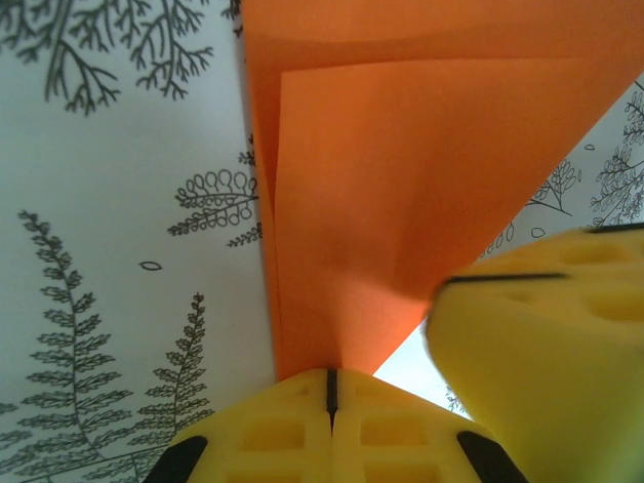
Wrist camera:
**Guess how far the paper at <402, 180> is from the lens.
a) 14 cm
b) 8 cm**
b)

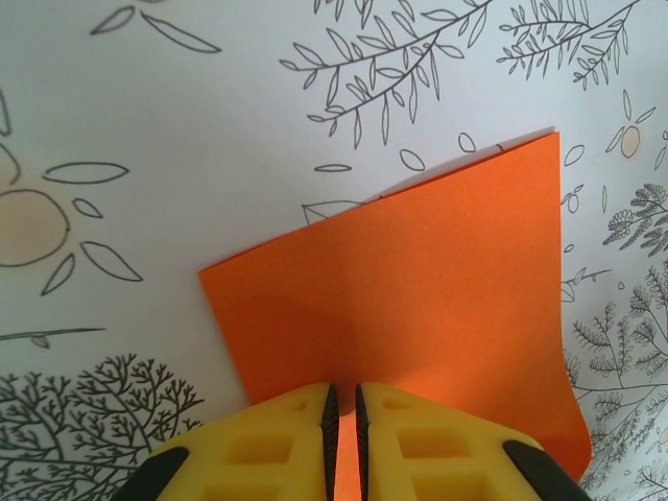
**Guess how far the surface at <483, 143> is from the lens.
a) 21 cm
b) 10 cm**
b)

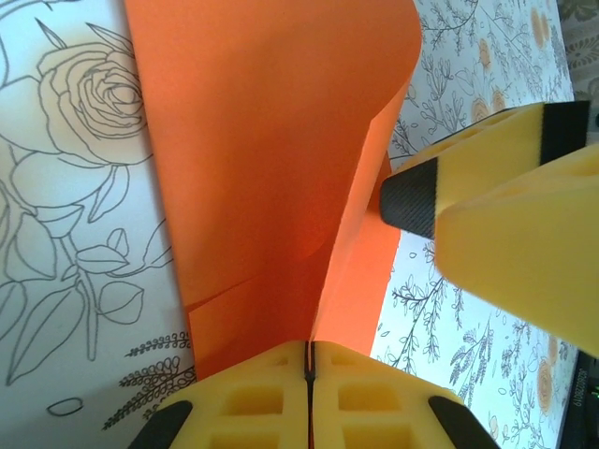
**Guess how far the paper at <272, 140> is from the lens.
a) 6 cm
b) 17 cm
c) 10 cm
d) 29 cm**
c)

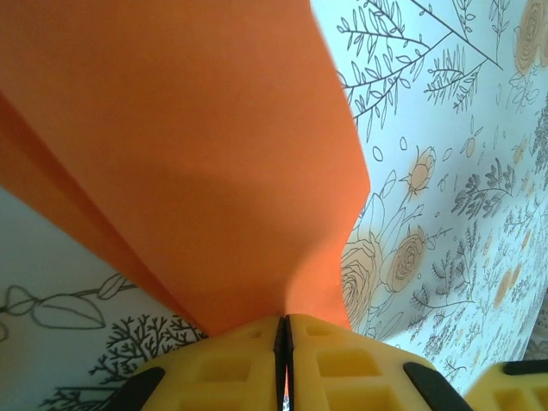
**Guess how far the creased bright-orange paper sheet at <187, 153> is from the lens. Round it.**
6 cm

